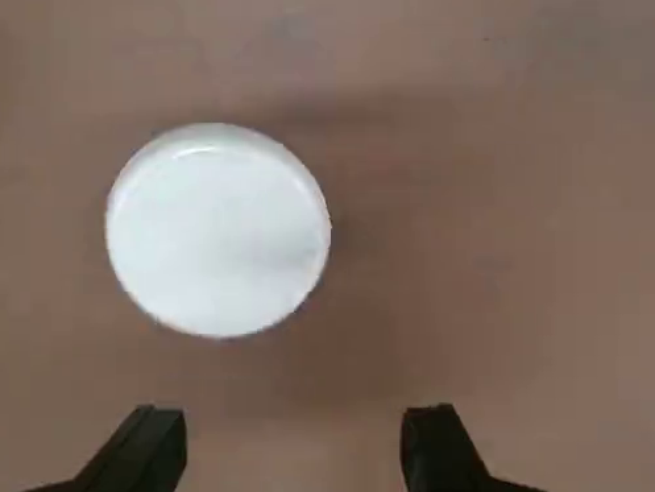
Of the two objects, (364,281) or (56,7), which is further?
(364,281)

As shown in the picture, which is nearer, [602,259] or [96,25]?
[96,25]

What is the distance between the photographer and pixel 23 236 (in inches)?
16.33

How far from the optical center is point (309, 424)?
0.503m

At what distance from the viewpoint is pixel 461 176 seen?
424 millimetres

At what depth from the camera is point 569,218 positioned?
445mm

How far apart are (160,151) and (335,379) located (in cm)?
26.6

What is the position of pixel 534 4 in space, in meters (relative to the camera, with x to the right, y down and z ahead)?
(0.155, -0.181, 0.381)

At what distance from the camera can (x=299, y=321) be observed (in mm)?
461

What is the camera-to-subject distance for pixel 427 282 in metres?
0.456

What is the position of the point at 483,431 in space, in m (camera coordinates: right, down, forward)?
(0.161, 0.193, 0.523)

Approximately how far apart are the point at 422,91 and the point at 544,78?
99 millimetres

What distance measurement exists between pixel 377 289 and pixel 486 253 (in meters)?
0.102

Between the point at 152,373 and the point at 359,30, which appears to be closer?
the point at 359,30

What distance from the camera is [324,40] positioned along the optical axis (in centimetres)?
37.9

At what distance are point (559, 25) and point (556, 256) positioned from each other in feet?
0.634

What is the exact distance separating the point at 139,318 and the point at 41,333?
0.285ft

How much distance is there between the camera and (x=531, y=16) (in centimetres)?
38.4

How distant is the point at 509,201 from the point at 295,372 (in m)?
0.247

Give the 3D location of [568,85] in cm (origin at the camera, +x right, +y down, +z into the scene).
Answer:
(19.2, -12.8, 40.4)

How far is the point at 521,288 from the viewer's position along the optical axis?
46.6 cm
